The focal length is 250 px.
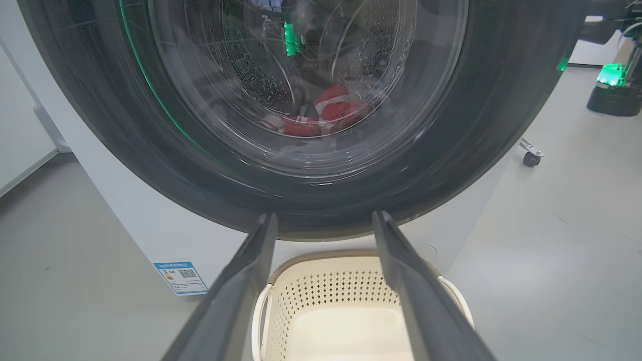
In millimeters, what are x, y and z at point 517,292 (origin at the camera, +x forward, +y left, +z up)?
(627, -520, -267)

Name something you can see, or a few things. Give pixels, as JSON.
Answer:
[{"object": "black-rimmed round glass door", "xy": [301, 165]}]

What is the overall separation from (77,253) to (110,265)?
0.072 metres

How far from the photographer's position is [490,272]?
26.13 inches

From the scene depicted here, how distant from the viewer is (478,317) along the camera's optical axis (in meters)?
0.552

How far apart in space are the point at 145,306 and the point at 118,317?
0.042 meters

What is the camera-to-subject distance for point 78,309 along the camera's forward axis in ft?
1.289

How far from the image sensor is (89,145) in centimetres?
30.6

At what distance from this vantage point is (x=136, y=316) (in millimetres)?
412

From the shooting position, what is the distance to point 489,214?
33.52 inches

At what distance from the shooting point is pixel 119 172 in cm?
32.9

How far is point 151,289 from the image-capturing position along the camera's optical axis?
1.478 feet

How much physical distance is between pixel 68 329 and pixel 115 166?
291mm

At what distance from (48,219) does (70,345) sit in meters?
0.300

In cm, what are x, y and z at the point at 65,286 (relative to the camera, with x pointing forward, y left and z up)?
(41.1, 45.7, -17.0)
